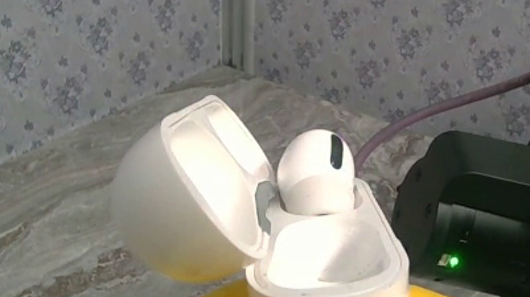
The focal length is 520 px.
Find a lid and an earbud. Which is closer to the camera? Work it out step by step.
Lid: pixel (189, 194), depth: about 5.7 cm
Earbud: pixel (315, 173), depth: about 9.0 cm
Depths: 5.7 < 9.0
Closer to the camera: lid
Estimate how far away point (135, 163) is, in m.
0.063
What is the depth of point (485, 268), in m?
0.228
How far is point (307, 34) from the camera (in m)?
0.840
